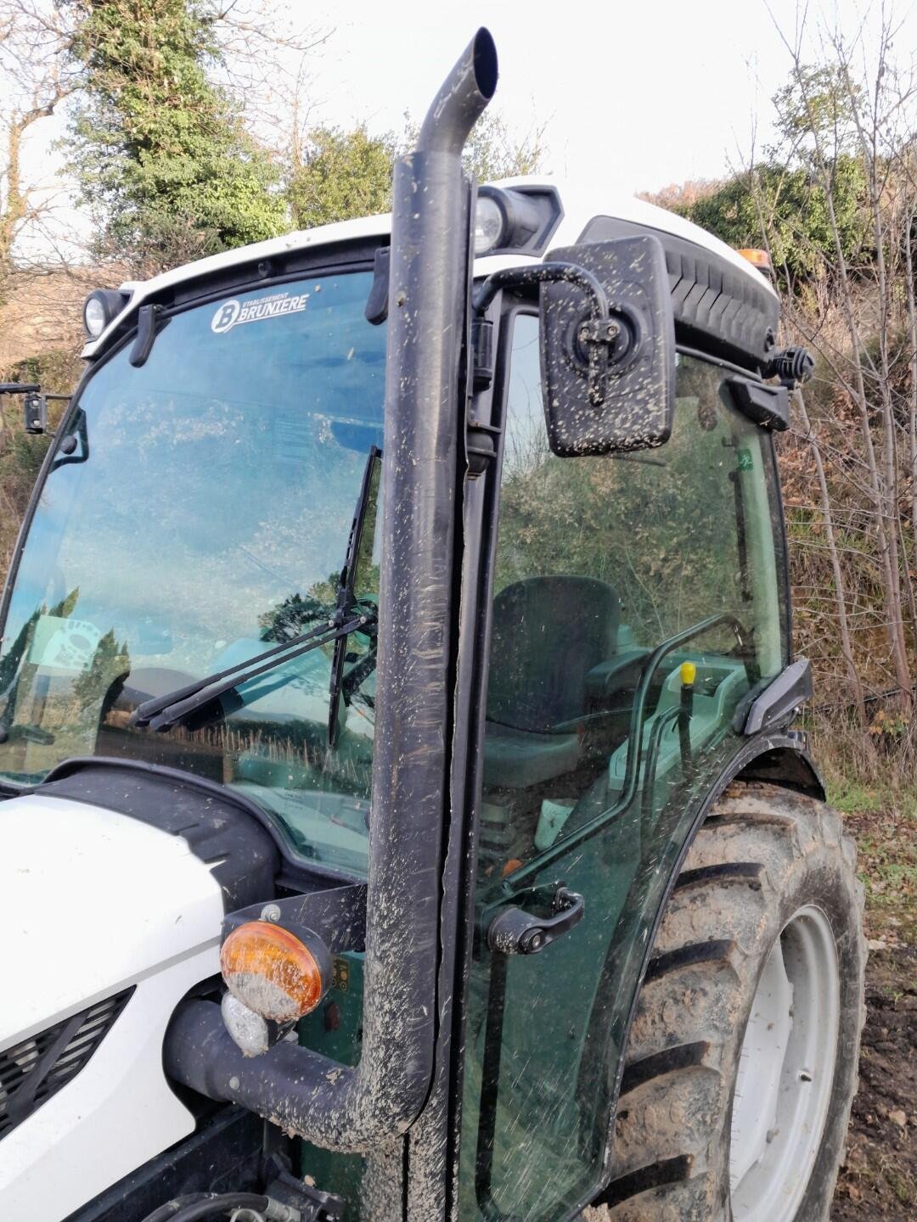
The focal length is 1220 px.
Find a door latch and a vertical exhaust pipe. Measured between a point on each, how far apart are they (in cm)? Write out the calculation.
Door latch: pixel (535, 927), depth ≈ 183.6 cm
Vertical exhaust pipe: pixel (405, 680), depth ≈ 161.1 cm
Difference across the image ≈ 42.9 cm
Depth difference = 183.6 - 161.1 = 22.5 cm
Total distance = sqrt(difference across the image^2 + depth difference^2) = sqrt(42.9^2 + 22.5^2) = 48.4 cm
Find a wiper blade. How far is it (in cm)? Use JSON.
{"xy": [349, 588], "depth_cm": 205.7}
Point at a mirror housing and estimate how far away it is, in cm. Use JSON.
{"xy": [609, 350], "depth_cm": 159.2}
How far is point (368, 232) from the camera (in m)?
2.089
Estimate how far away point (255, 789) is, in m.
2.066
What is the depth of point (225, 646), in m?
2.161
